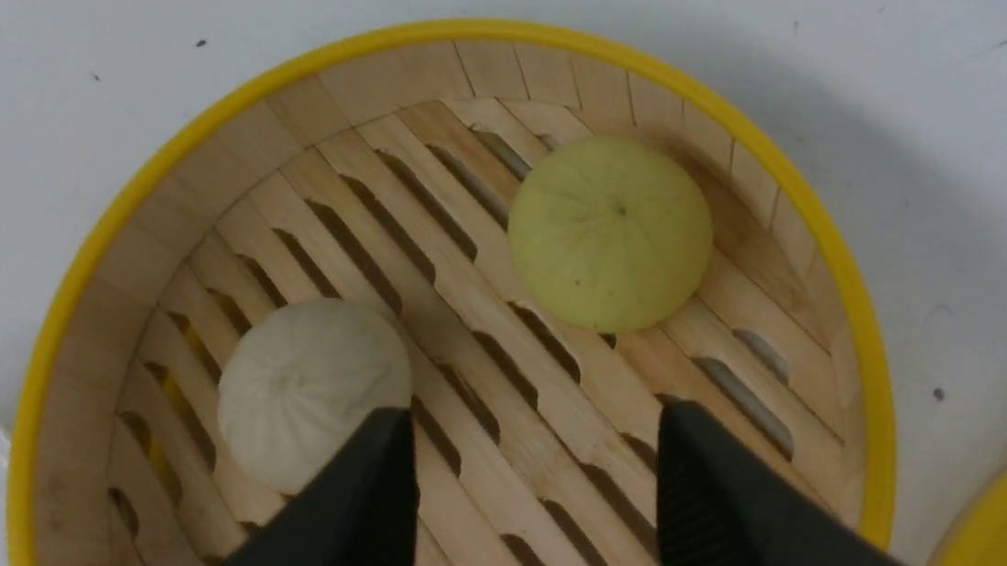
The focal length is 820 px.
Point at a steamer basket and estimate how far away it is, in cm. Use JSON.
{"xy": [330, 189], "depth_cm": 28.5}
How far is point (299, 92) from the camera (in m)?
0.263
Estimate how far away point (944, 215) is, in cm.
26.6
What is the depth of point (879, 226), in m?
0.268
